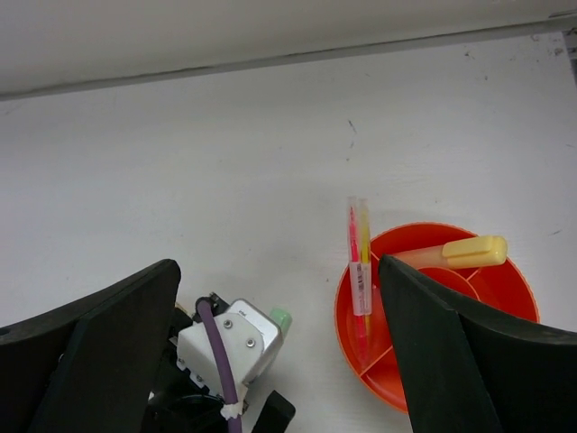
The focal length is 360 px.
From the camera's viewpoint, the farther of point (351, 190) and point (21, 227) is point (21, 227).
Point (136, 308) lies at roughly 0.108 m from the camera.
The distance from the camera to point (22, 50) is 0.581 m.
